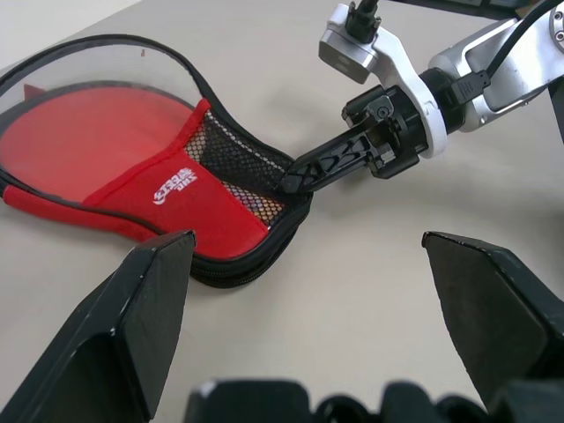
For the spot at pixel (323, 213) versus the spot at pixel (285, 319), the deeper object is the spot at pixel (323, 213).
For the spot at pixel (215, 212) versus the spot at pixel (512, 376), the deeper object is the spot at pixel (215, 212).
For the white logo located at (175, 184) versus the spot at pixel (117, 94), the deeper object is the spot at pixel (117, 94).
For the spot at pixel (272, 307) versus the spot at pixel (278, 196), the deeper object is the spot at pixel (278, 196).
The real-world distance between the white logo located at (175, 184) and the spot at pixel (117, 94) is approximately 14.6 centimeters.
